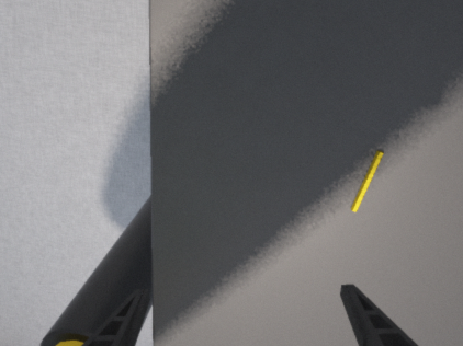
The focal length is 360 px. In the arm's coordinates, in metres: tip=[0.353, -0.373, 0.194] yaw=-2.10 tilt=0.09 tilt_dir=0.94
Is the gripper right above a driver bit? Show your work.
Driver bit: at (366, 181)
Spot straight below the gripper: (261, 156)
Gap right in the image ≈ 0.083 m
Gap up in the image ≈ -0.017 m
Image right, in the arm's axes = (cos(yaw), sin(yaw)) = (cos(-2.10), sin(-2.10)) = (-0.505, -0.863)
Image up, in the arm's axes = (-sin(yaw), cos(yaw)) = (0.863, -0.505)
Move = gap right · image right + gap up · image up = 0.083 · (-0.505, -0.863) + (-0.017) · (0.863, -0.505) = (-0.057, -0.063) m
New position = tip + move = (0.353, -0.373) + (-0.057, -0.063) = (0.296, -0.436) m
Distance to move = √((-0.057)² + (-0.063)²) = 0.085 m
Lined up (within 0.02 m)? 0.085 ≥ 0.02, so no
